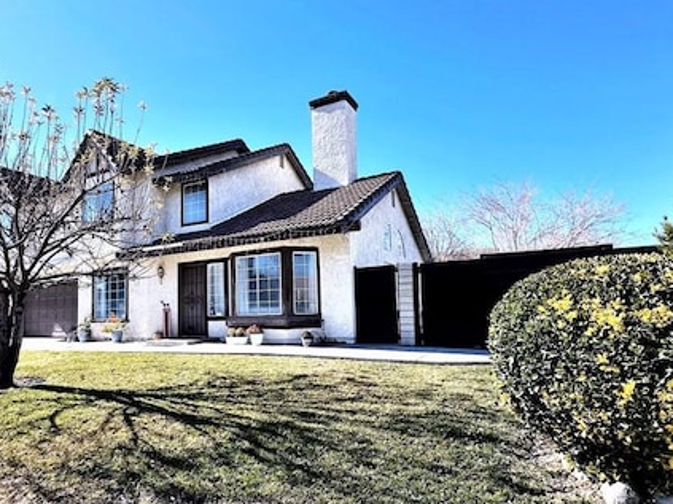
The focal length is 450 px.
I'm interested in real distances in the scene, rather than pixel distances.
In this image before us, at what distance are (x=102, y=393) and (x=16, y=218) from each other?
2.75m

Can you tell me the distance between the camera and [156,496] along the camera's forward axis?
3233mm

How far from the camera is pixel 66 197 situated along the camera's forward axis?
24.4ft

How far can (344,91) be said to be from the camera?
1537 cm

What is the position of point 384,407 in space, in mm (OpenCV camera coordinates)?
(556, 1878, 5381)

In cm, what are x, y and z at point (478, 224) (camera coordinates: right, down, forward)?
(952, -171, 3217)

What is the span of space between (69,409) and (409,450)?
164 inches

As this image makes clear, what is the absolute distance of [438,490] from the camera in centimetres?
342

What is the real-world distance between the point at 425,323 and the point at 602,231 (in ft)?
74.8

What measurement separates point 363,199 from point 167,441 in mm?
9258

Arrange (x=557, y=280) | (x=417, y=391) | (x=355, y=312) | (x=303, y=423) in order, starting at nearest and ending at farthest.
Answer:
(x=557, y=280)
(x=303, y=423)
(x=417, y=391)
(x=355, y=312)

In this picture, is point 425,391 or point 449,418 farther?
point 425,391

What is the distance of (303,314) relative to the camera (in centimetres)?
1231

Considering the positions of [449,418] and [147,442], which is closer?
[147,442]

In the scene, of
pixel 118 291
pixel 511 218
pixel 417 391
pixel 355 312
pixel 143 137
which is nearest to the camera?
pixel 417 391

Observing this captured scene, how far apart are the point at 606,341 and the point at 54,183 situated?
7370mm

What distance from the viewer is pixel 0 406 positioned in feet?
17.6

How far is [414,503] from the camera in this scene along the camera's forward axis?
3.22 metres

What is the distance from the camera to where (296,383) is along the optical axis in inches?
260

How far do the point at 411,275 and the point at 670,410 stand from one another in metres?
8.69

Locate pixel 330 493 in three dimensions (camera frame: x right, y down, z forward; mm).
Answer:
(-54, 1838, 3328)

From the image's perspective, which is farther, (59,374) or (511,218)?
(511,218)

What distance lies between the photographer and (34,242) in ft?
22.0
